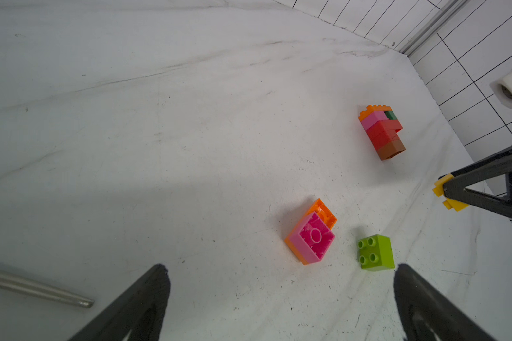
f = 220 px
<question>To get my fingers lined up with the metal rod at 47,291, which way and how far do I move sideways in centimeters?</question>
<answer>left: 14.3</answer>
<question>What's the along-axis gap between the gripper tips and the metal rod at 47,291 in centimeters? Just the number.</question>
<answer>2.2</answer>
